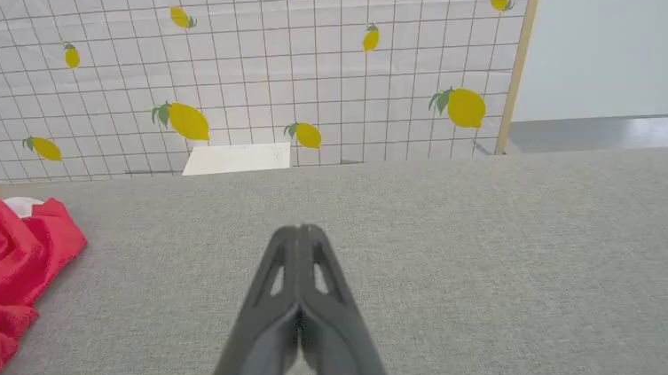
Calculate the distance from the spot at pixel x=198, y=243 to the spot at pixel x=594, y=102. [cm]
115.1 centimeters
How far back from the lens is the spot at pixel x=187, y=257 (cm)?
31.2 centimeters
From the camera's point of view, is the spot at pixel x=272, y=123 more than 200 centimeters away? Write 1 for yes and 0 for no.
0
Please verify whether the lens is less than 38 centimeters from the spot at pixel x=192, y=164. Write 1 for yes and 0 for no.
0
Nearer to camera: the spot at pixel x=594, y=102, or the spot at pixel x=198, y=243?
the spot at pixel x=198, y=243
